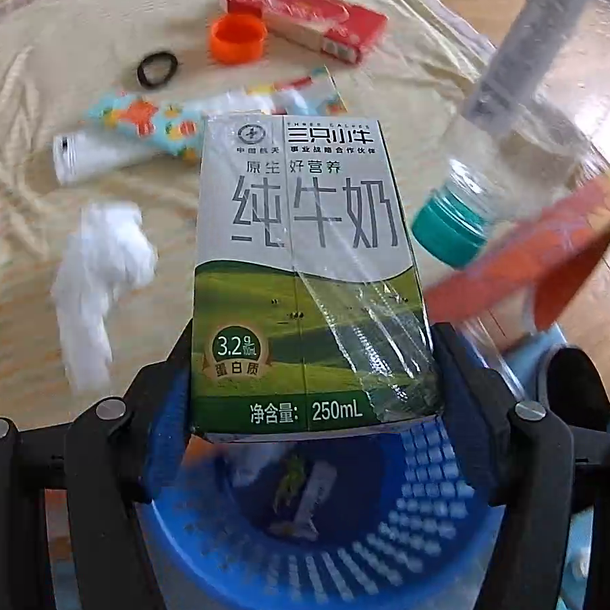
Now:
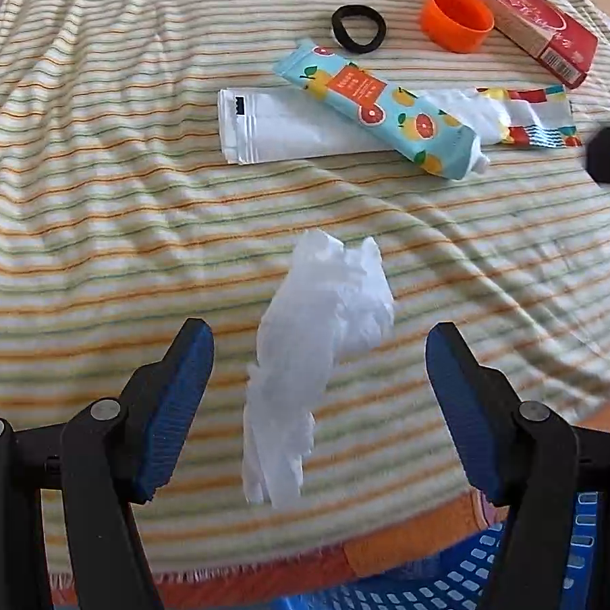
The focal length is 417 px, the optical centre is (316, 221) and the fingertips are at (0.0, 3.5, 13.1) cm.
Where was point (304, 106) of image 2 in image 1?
[105, 137]
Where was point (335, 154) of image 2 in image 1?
[129, 164]
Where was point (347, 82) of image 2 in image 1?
[133, 112]
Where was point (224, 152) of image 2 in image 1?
[58, 178]
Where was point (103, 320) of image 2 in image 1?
out of view
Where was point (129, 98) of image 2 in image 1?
[4, 157]
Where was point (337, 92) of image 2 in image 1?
[124, 121]
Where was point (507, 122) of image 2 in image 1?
[269, 108]
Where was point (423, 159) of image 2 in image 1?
[184, 152]
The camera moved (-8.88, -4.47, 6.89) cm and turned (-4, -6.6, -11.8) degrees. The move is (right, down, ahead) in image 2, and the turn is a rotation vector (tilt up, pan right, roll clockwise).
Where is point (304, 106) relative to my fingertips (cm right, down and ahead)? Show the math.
Match in image 1: (105, 137)
Lens distortion: too large to triangulate
Depth: about 18.3 cm
Right of the camera: about -0.5 cm
Down from the camera: about -5.2 cm
From the fingertips = (right, down, depth) - fingertips = (-0.5, -5.2, 18.3) - (0.0, 3.5, 13.1) = (-0.5, -8.7, 5.2) cm
Between the fingers? no
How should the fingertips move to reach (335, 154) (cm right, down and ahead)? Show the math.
Match in image 1: (129, 164)
Lens distortion: too large to triangulate
Depth: about 18.6 cm
Right of the camera = (x - centre x) * depth / focal length = (335 - 316) * 18.6 / 417 = 0.8 cm
Down from the camera = (y - centre y) * depth / focal length = (154 - 221) * 18.6 / 417 = -3.0 cm
From the fingertips = (right, down, depth) - fingertips = (0.8, -3.0, 18.6) - (0.0, 3.5, 13.1) = (0.8, -6.5, 5.5) cm
Between the fingers? no
